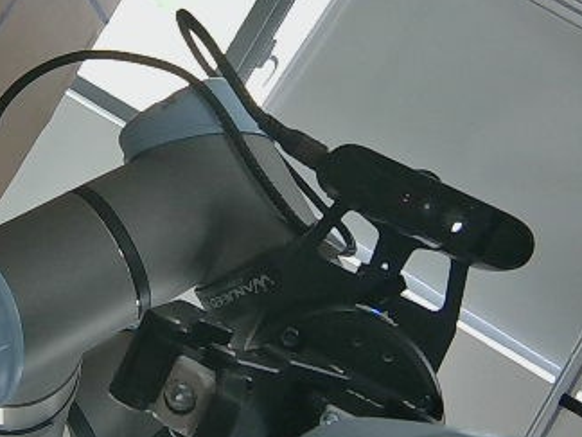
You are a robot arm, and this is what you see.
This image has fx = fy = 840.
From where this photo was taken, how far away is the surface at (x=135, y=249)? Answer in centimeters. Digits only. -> 41.3
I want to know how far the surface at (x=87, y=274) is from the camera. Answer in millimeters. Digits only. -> 398
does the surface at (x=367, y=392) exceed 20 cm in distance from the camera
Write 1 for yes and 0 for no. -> 1
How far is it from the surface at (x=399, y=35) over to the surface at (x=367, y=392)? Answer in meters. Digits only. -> 2.374
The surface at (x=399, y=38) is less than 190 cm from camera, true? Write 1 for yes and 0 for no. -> 0
